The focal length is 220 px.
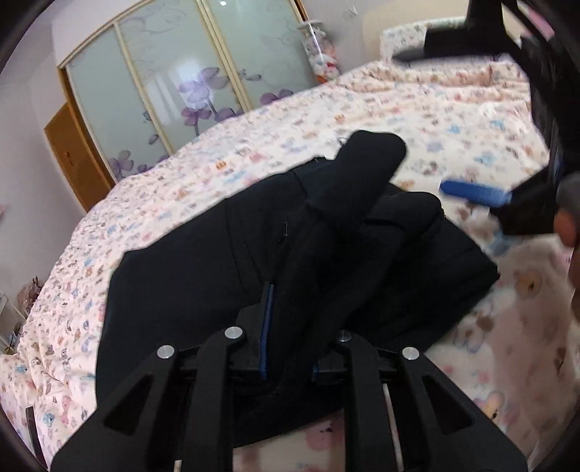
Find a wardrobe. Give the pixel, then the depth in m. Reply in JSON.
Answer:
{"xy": [174, 84], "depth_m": 1.505}

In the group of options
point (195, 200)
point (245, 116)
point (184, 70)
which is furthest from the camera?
point (184, 70)

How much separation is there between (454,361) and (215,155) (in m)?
0.80

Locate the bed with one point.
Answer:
(326, 120)

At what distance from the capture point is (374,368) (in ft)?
0.19

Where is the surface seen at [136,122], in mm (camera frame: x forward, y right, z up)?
(1572, -1480, 1107)

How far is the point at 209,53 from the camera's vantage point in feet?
4.72

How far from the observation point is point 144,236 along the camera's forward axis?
0.37 m

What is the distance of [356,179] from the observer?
94 mm

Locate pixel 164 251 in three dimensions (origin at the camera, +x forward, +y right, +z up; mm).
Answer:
(188, -119, -14)

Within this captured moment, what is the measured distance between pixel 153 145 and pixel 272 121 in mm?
1684

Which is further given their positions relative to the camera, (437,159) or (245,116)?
(245,116)

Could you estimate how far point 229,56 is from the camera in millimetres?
1511

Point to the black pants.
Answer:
[203, 269]

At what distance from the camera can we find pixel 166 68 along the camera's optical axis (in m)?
1.39

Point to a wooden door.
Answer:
[78,153]

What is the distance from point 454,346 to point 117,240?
1.954ft

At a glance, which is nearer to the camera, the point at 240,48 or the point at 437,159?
the point at 437,159

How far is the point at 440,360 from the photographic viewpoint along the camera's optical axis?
0.08m

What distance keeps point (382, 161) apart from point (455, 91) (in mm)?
654

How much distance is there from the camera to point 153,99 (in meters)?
1.51
